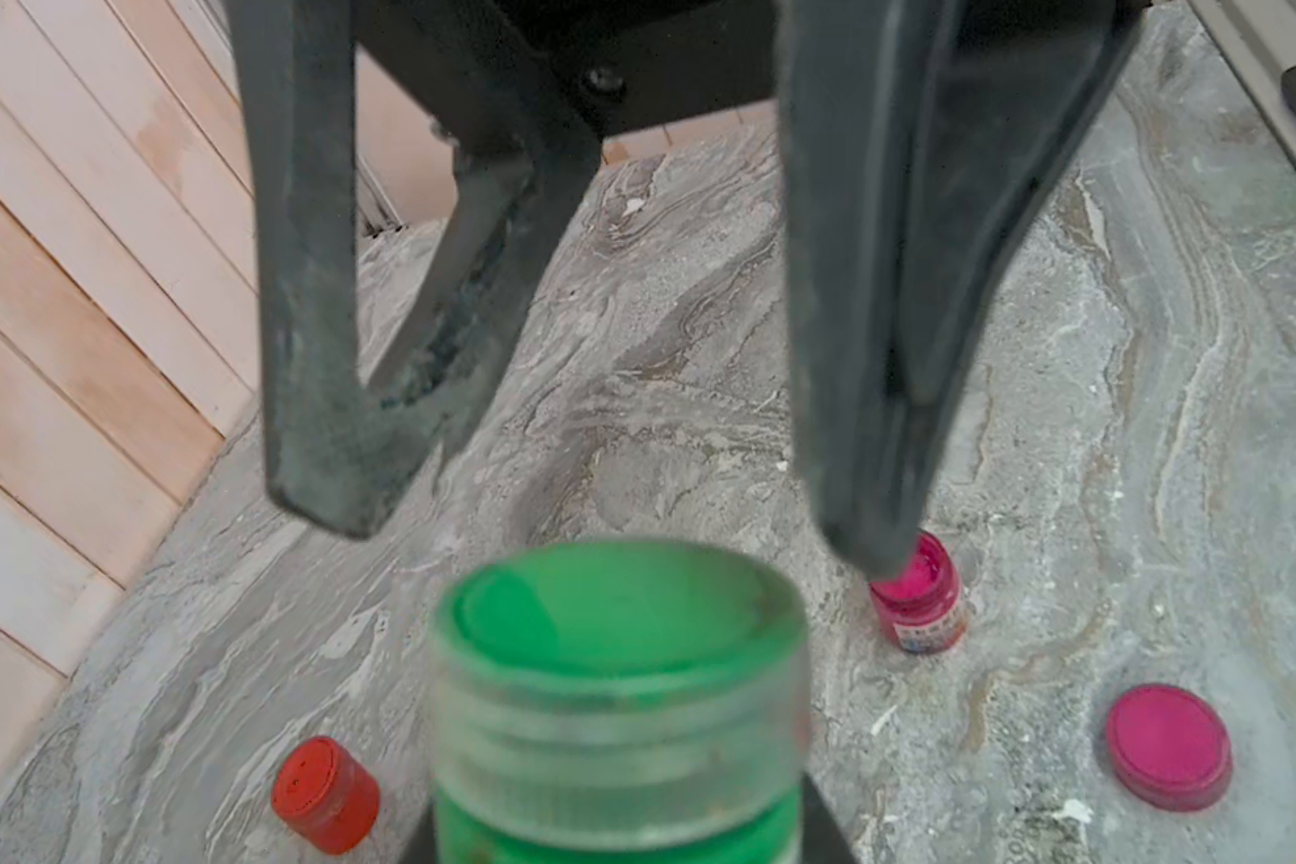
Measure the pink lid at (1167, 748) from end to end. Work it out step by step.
True span ~ 3.5 cm
Opposite edges: (1128, 788), (1210, 706)
Span in pixels = sqrt((1210 - 1128)**2 + (788 - 706)**2) = 116 px
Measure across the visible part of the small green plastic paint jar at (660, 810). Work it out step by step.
True span ~ 2.7 cm
Opposite edges: (434, 810), (799, 810)
Span in pixels = 799 - 434 = 365 px
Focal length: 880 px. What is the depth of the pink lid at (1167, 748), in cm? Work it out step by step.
Distance = focal length * true span / span in pixels = 880 * 3.5 / 116 = 26.6 cm
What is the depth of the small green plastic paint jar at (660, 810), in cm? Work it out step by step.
Distance = focal length * true span / span in pixels = 880 * 2.7 / 365 = 6.5 cm
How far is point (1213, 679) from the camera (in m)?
0.28
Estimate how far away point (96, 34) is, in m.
0.67
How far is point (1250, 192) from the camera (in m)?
0.42
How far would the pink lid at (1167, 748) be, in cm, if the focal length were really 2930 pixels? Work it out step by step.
Distance = focal length * true span / span in pixels = 2930 * 3.5 / 116 = 88.4 cm
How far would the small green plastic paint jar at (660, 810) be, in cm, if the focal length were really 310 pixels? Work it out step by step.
Distance = focal length * true span / span in pixels = 310 * 2.7 / 365 = 2.3 cm
